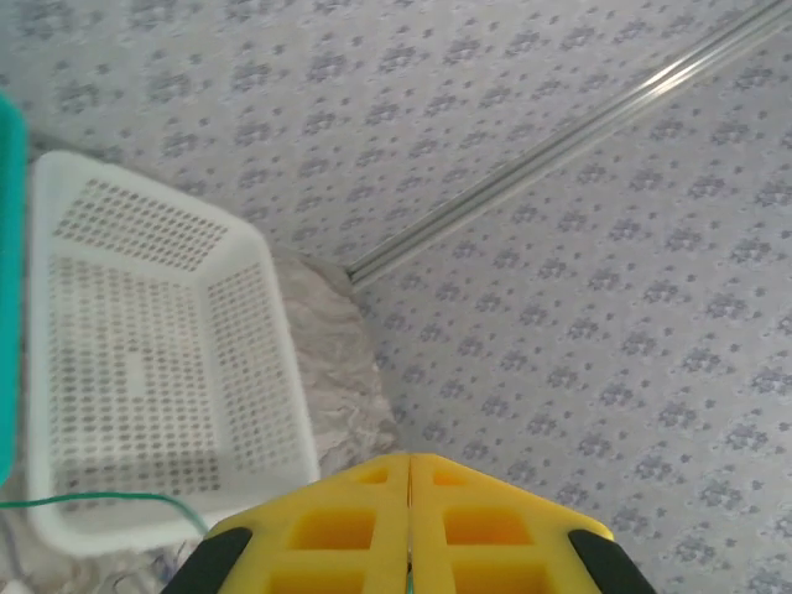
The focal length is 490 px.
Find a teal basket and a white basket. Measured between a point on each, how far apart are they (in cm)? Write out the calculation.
Teal basket: at (15, 167), depth ≈ 39.2 cm
White basket: at (166, 390), depth ≈ 52.1 cm
Offset in the image plane ≈ 21.5 cm
Depth offset = 52.1 - 39.2 = 12.9 cm
Straight-line distance = sqrt(offset in the image plane^2 + depth offset^2) = sqrt(21.5^2 + 12.9^2) = 25.1 cm
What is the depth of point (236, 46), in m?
0.500
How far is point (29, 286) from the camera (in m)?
0.360
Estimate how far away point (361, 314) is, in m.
1.035
